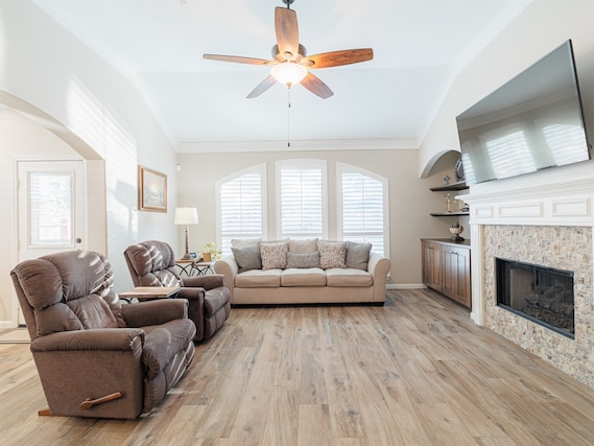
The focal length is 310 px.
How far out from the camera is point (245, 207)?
5.91 metres

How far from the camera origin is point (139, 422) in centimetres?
202

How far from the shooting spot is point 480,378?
8.18 feet

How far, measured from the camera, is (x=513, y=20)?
10.1 feet

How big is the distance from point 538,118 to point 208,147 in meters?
4.99

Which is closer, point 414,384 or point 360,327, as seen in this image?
point 414,384

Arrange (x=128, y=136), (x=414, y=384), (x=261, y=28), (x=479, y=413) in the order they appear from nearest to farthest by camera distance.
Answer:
(x=479, y=413) → (x=414, y=384) → (x=261, y=28) → (x=128, y=136)

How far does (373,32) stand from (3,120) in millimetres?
4590

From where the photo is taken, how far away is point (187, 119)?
5270 millimetres

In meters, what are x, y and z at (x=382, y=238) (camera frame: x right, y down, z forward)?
(1.61, 0.29, 5.85)

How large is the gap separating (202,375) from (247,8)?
3419 millimetres

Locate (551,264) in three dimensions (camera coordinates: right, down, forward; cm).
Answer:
(223, 37, 271)

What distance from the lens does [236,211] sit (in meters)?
5.92

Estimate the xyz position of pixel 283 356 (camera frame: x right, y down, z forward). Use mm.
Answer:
(-129, 1275, 2974)

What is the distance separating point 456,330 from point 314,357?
180cm

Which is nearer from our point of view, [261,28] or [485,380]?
[485,380]

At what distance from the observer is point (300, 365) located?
9.15 feet

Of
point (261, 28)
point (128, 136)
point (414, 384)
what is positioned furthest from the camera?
point (128, 136)

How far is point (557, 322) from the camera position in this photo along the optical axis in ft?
8.95

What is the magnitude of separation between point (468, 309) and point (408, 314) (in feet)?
2.92

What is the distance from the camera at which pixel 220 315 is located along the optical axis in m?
3.69

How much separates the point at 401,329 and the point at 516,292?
1.27 meters
